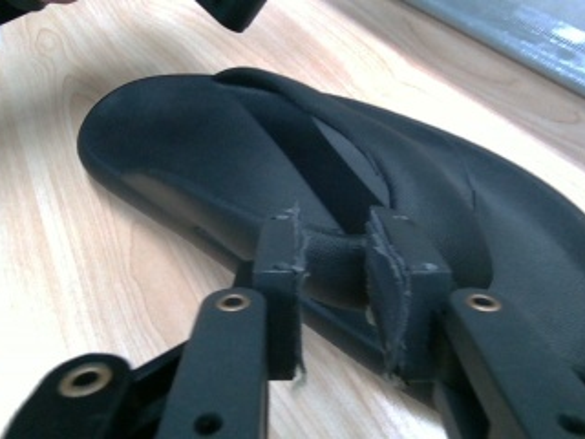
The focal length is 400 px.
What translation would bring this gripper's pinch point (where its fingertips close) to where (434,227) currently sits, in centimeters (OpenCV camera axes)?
(3.3, -0.4, 1.2)

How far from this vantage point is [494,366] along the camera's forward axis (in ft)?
0.182

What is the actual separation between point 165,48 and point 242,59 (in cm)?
7.2

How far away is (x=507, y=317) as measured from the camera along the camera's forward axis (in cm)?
6.6

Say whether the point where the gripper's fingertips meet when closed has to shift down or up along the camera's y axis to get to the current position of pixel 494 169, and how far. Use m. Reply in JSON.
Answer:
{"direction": "up", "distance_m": 0.029}

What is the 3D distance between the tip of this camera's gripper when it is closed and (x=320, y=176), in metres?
0.062

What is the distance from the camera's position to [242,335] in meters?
0.064

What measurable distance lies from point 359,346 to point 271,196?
0.232 feet

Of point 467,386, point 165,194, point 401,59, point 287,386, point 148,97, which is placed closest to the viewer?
point 467,386

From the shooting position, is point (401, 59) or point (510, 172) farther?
point (401, 59)

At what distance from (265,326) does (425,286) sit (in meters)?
0.031

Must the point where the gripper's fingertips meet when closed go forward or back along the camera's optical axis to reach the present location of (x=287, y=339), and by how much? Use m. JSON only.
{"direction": "back", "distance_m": 0.034}

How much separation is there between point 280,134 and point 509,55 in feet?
0.511

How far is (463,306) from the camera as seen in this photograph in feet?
0.228

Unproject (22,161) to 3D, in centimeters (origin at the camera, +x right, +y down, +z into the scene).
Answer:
(-17.8, -3.8, 26.5)

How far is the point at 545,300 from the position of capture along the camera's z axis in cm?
12.8

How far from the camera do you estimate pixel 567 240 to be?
5.60 inches

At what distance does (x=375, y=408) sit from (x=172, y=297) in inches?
4.05

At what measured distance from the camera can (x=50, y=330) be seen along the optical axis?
0.191 metres

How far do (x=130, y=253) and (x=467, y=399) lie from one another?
7.14 inches

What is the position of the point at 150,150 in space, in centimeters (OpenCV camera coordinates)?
(-7.3, -3.5, 20.7)

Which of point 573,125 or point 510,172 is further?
point 573,125

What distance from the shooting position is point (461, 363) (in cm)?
6.6

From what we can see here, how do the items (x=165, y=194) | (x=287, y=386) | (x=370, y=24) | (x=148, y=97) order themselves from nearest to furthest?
(x=287, y=386), (x=165, y=194), (x=148, y=97), (x=370, y=24)

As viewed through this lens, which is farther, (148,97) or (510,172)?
(148,97)

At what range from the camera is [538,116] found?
210 mm

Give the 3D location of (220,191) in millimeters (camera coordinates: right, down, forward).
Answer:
(-32, -13, 178)
